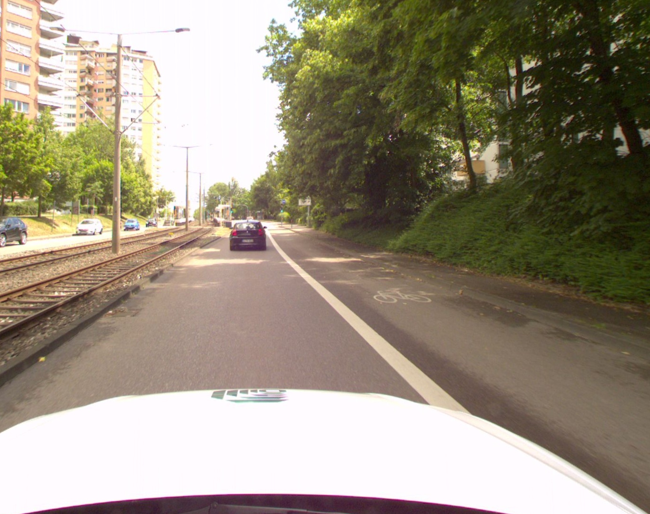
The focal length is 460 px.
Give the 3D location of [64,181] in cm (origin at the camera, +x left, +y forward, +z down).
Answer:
(2506, 4001, -703)

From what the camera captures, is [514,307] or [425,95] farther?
[425,95]

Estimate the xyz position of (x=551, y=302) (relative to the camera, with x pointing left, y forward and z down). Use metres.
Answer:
(-3.50, 8.26, 0.67)

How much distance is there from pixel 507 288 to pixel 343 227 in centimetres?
2301

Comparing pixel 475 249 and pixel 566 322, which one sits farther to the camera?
pixel 475 249

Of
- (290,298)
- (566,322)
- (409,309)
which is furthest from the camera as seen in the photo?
(290,298)

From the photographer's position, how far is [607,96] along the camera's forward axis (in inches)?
344

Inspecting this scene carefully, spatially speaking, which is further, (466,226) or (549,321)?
(466,226)

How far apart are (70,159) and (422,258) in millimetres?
38603

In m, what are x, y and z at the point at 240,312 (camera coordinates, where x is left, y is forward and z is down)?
(1.42, 7.39, 0.87)

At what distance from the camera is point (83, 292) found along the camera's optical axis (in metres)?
9.36

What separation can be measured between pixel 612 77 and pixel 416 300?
473cm

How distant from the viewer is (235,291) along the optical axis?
947 cm

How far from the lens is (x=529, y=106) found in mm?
9028

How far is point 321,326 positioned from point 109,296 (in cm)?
434

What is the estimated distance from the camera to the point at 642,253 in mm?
8333

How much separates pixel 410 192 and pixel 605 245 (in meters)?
12.5

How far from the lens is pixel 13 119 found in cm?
3122

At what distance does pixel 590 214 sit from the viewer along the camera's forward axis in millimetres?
9747

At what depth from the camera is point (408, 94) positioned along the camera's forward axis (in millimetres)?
9108

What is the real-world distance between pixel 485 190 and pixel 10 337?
46.6 feet

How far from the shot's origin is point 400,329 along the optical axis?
258 inches

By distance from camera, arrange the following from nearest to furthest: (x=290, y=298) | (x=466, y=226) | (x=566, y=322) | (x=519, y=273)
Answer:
(x=566, y=322) < (x=290, y=298) < (x=519, y=273) < (x=466, y=226)
